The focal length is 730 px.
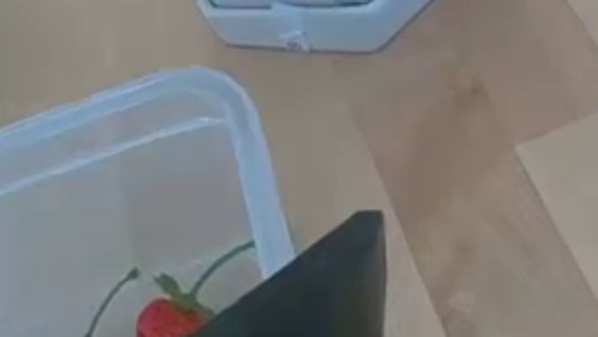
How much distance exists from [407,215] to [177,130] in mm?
80

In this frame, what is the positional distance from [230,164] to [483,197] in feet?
0.27

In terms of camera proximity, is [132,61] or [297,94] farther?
[132,61]

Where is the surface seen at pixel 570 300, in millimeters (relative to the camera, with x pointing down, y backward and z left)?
(41, -216, -83)

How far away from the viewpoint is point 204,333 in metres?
0.07

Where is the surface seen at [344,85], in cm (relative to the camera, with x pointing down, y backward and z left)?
(-3.2, -28.3, -1.8)

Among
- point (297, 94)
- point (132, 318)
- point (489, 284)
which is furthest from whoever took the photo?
point (297, 94)

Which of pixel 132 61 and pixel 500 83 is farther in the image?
pixel 132 61

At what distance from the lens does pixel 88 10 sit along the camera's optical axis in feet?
1.15

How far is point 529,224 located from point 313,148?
85 mm

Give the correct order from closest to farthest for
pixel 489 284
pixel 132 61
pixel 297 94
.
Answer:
pixel 489 284 < pixel 297 94 < pixel 132 61

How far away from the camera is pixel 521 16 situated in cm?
27.2

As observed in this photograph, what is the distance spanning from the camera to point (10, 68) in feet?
1.13

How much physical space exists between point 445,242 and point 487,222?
16mm

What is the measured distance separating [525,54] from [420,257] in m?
0.09

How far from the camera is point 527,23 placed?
0.27 m

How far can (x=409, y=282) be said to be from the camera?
0.24m

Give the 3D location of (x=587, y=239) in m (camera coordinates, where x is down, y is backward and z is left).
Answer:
(0.023, -0.223, -0.091)

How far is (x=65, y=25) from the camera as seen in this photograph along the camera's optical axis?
0.35 metres

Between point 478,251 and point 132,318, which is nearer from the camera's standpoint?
point 478,251

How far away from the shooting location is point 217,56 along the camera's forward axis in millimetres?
311

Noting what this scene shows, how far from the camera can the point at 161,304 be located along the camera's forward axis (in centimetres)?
24.6

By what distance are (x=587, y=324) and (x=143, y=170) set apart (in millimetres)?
143
